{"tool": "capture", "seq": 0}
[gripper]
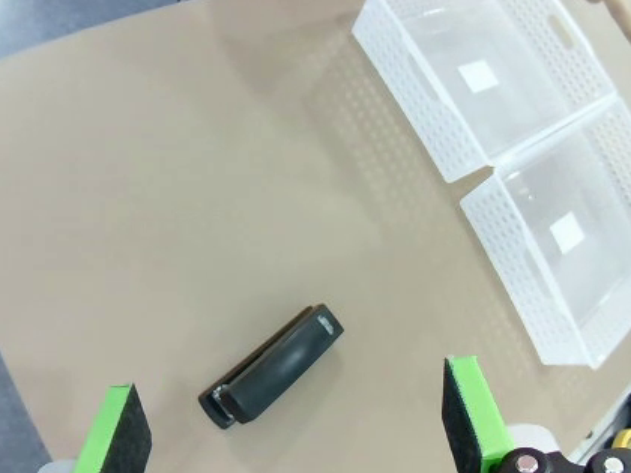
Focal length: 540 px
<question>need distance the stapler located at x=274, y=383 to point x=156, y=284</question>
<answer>I get 12.2 cm.</answer>
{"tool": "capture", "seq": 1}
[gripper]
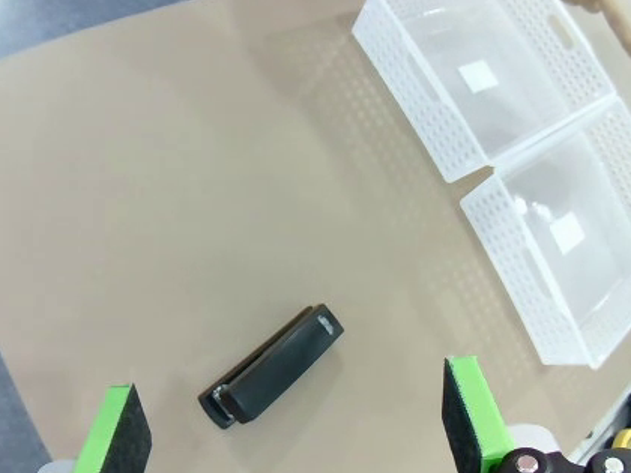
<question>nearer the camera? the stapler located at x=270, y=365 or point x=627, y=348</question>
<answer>Closer: the stapler located at x=270, y=365</answer>
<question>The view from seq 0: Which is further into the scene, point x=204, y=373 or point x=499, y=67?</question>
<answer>Point x=499, y=67 is deeper.</answer>
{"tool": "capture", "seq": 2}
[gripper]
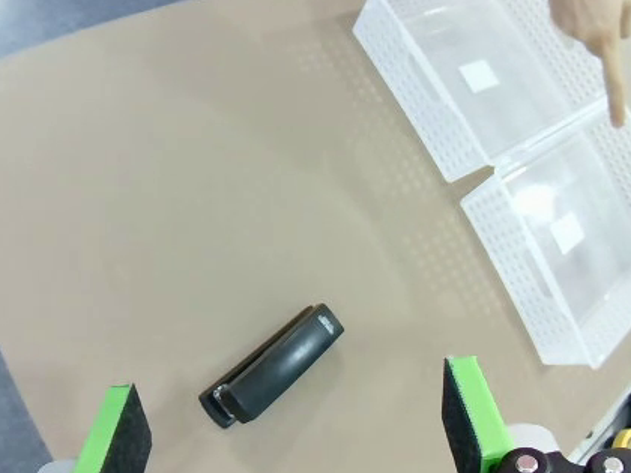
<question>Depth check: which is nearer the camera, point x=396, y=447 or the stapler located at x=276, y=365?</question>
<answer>I'd say the stapler located at x=276, y=365.</answer>
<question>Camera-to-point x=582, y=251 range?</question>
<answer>It's roughly 59.7 cm from the lens.</answer>
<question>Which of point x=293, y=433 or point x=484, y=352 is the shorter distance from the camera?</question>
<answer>Closer: point x=293, y=433</answer>
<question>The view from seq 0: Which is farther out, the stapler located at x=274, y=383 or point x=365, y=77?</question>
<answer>Point x=365, y=77, it's more distant.</answer>
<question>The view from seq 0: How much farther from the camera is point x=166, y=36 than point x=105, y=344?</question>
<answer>Roughly 9.4 cm.</answer>
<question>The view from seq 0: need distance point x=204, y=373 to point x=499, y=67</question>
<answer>50.1 cm</answer>
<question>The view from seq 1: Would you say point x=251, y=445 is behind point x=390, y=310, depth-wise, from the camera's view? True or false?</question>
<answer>false</answer>
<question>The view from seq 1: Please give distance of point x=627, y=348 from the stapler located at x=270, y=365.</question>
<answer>roughly 47.1 cm</answer>
